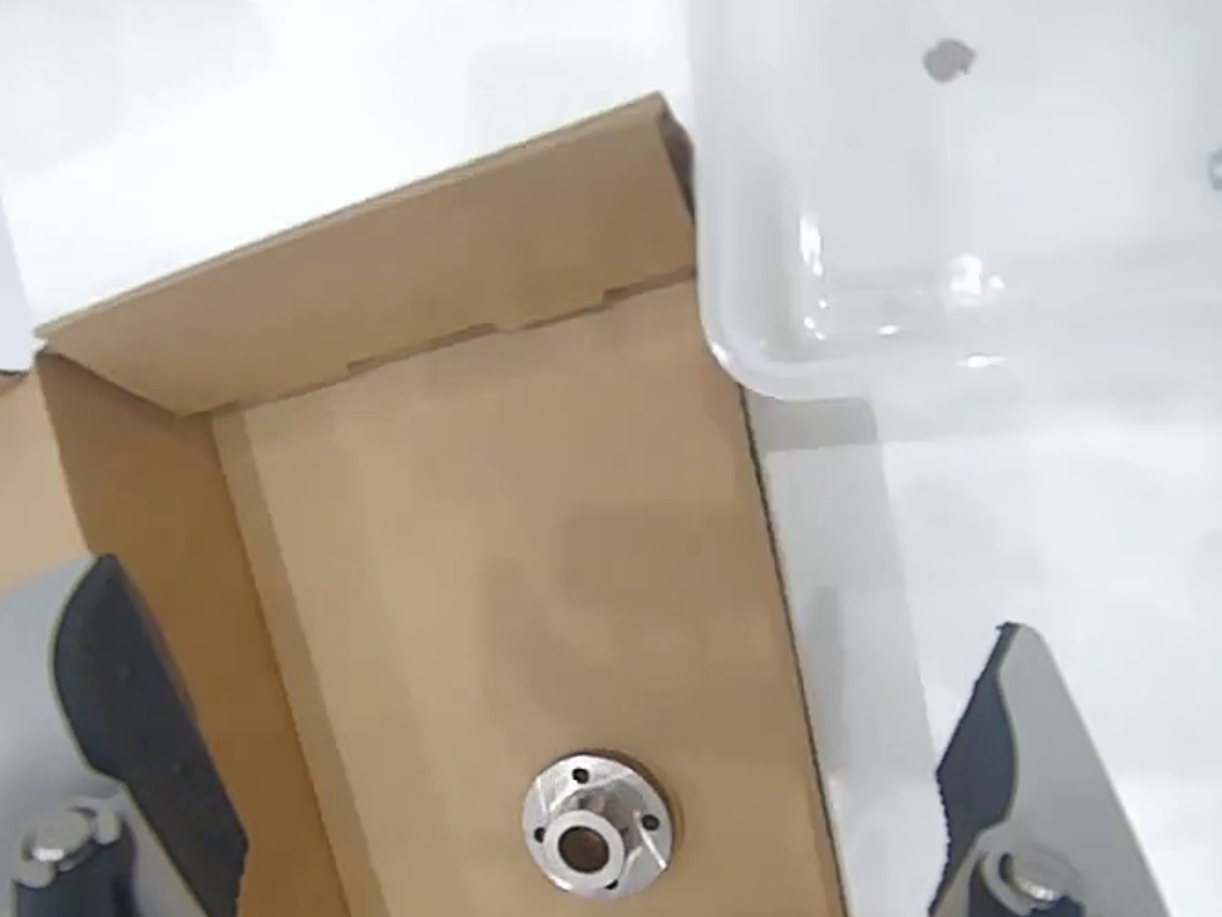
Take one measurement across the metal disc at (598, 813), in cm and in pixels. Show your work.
Real size: about 4.8 cm
Edges: (598, 755), (598, 897)
Apparent size = 897 - 755 = 142 px
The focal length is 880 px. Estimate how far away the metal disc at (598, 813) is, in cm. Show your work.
Distance from the camera = focal length * real size / apparent size = 880 * 4.8 / 142 = 29.7 cm
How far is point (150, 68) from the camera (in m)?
0.311
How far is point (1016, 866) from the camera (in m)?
0.084
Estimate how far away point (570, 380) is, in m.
0.289
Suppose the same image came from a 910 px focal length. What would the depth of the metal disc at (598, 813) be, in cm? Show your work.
Distance from the camera = focal length * real size / apparent size = 910 * 4.8 / 142 = 30.8 cm
